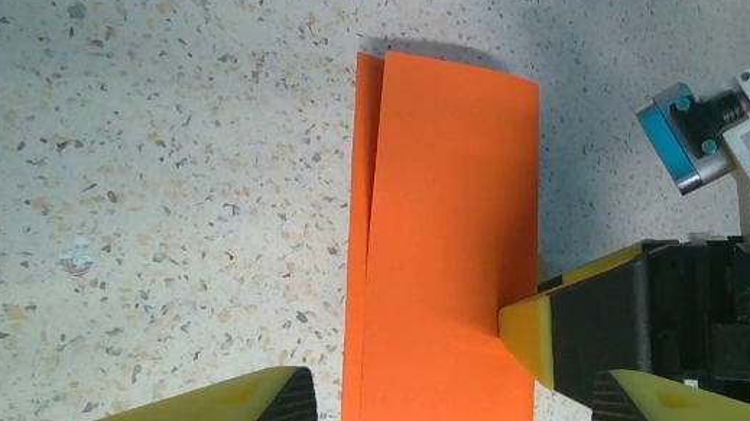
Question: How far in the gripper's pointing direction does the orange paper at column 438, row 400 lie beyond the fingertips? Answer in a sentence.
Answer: Along the tool axis, the orange paper at column 438, row 400 sits beyond the tool tip by 0.098 m.

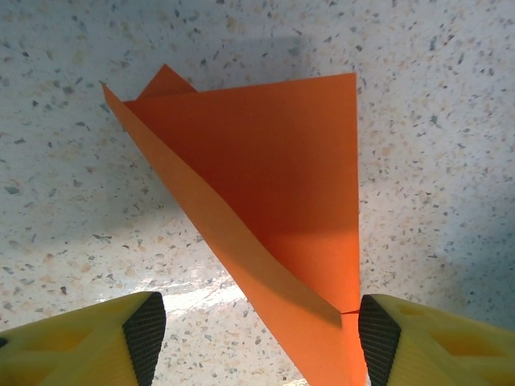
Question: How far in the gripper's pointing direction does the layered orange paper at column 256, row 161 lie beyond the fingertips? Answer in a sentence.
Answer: Along the tool axis, the layered orange paper at column 256, row 161 sits beyond the tool tip by 0.045 m.

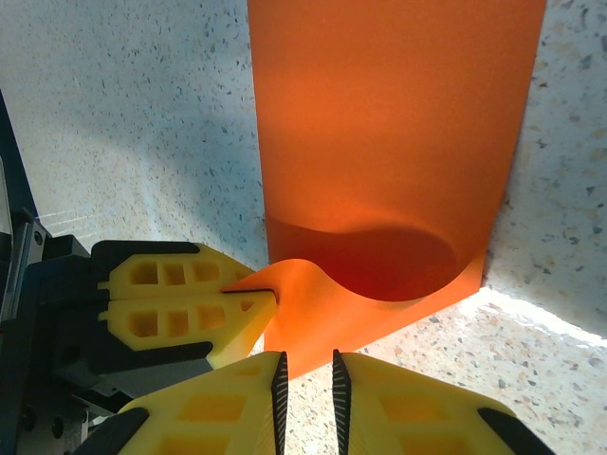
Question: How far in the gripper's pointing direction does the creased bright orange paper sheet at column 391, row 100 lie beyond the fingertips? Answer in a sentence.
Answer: Along the tool axis, the creased bright orange paper sheet at column 391, row 100 sits beyond the tool tip by 0.049 m.

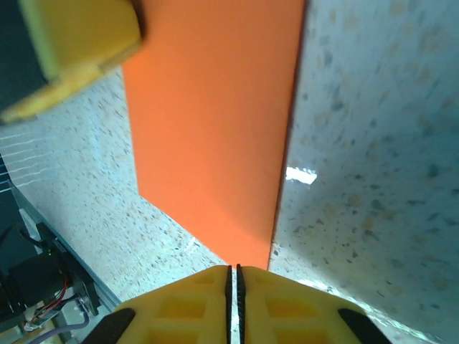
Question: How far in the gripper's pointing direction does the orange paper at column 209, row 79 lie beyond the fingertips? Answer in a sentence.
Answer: Along the tool axis, the orange paper at column 209, row 79 sits beyond the tool tip by 0.035 m.

